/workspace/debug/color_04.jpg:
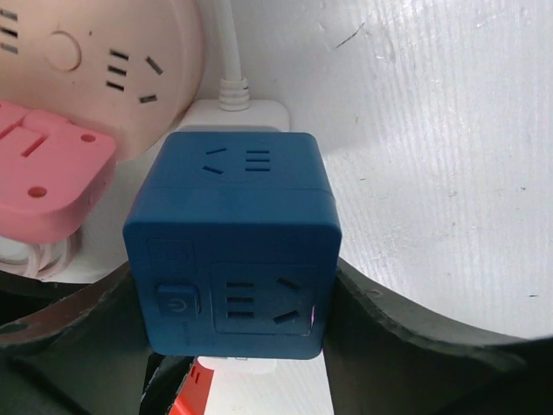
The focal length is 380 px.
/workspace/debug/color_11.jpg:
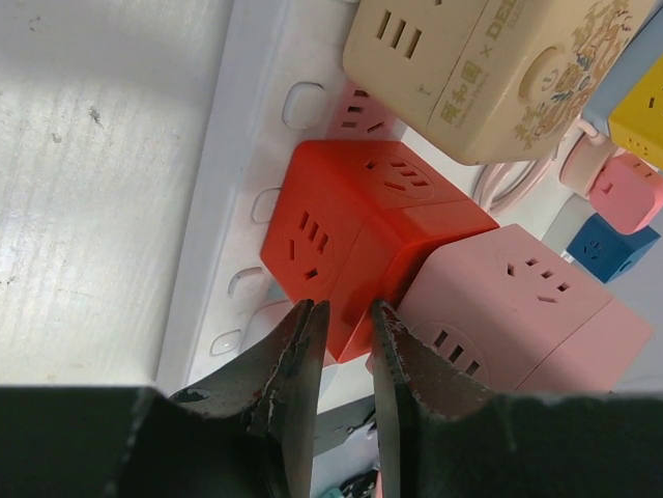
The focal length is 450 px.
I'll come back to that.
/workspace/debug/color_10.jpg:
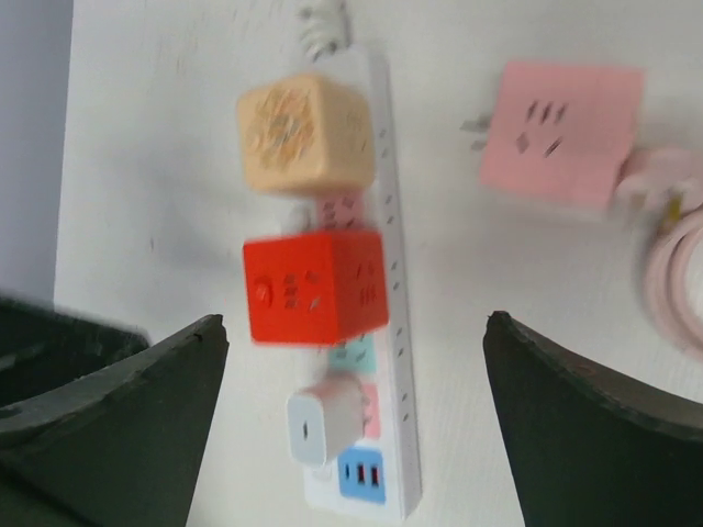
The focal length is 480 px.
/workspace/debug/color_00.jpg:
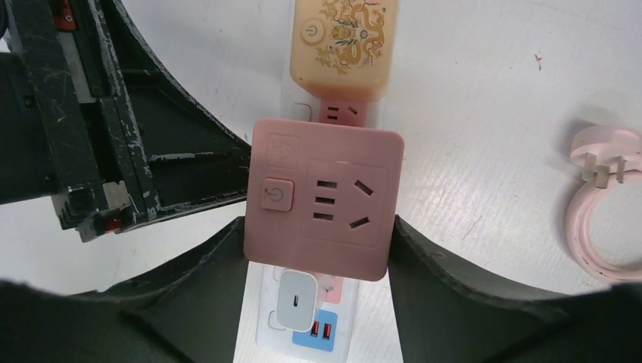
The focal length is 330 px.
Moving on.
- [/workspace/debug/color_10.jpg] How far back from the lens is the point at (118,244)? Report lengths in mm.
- Approx. 468 millimeters.
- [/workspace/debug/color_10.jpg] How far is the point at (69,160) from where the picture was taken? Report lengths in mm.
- Approx. 502 millimeters.
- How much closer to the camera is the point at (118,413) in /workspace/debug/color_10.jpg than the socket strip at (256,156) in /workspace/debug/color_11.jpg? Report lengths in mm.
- 80 millimeters.
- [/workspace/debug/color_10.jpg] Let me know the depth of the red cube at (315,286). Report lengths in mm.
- Approx. 242 millimeters.
